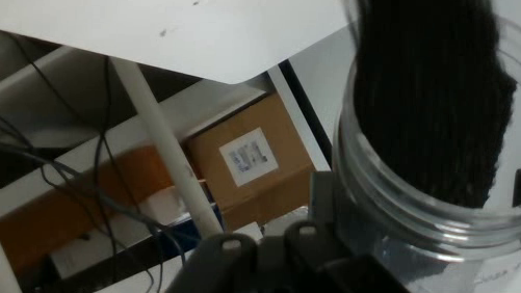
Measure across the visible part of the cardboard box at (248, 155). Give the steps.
Actual size ≈ 23.2 cm
Opposite edges: (230, 118), (279, 216)
Apparent size = √((279 - 230)² + (216 - 118)²) = 110 px
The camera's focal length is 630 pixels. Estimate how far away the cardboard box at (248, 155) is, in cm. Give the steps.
Distance from the camera = focal length × actual size / apparent size = 630 × 23.2 / 110 = 132.9 cm
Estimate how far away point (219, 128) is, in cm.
134.7
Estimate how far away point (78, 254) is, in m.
1.303
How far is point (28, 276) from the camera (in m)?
1.323
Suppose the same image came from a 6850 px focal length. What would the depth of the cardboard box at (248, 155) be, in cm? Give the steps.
Distance from the camera = focal length × actual size / apparent size = 6850 × 23.2 / 110 = 1444.7 cm
